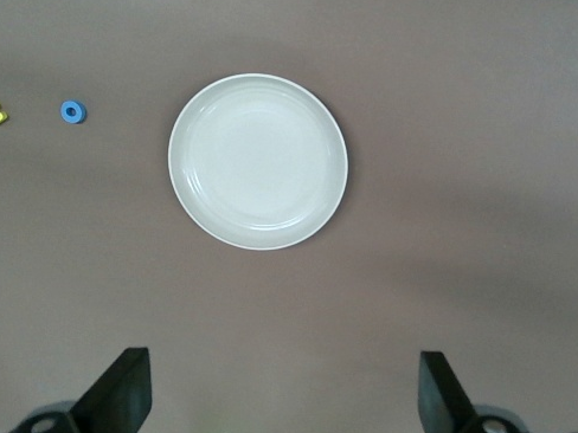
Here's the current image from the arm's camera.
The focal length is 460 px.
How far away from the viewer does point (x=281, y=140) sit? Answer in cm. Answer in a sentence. It's about 51 centimeters away.
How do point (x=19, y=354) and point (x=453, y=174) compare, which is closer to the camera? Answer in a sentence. I'd say point (x=453, y=174).
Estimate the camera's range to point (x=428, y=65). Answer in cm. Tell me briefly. Around 47 centimeters.
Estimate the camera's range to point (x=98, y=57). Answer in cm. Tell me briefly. About 51 centimeters.
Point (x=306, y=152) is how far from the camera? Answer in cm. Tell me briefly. 51 centimeters, roughly.
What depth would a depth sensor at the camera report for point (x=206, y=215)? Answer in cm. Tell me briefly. About 55 centimeters.
